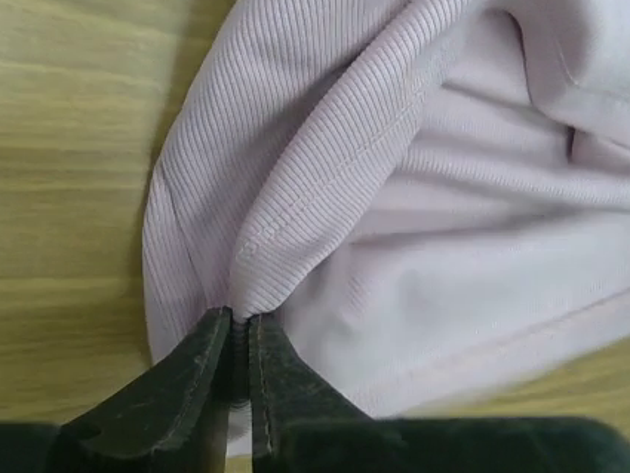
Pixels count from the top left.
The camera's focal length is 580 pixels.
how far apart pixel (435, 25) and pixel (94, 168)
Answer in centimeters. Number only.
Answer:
9.5
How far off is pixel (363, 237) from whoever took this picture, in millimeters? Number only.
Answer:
176
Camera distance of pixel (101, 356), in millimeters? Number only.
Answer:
162
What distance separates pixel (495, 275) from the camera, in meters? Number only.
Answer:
0.198
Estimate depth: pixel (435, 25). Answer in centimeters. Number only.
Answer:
14.6
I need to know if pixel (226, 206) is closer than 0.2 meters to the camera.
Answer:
yes
